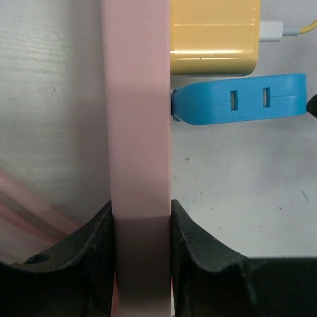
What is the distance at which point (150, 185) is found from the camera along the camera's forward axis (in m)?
0.112

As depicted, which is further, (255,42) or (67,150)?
(67,150)

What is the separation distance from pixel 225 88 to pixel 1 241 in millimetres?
129

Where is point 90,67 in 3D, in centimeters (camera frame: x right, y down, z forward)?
(-3.6, -4.8, 13.5)

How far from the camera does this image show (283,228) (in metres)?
0.273

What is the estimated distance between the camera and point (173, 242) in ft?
0.288

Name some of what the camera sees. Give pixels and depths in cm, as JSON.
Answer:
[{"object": "blue plug", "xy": [241, 99], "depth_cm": 9.6}, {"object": "strip", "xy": [138, 119], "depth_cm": 10.6}, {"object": "yellow plug", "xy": [214, 36], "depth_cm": 11.3}]

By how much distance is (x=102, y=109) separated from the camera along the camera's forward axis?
143mm

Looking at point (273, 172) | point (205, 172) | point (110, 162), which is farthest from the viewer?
point (273, 172)

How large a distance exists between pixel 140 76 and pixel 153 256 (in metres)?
0.080

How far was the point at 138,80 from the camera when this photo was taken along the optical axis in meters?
0.103

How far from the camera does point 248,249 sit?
9.75 inches

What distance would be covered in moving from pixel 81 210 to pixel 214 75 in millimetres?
103

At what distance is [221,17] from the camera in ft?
0.368

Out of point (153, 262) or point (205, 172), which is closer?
point (153, 262)

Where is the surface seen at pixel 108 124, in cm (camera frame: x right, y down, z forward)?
(-2.1, -1.4, 10.6)

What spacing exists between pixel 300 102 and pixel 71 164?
0.114 metres

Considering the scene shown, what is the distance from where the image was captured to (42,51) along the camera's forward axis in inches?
4.81
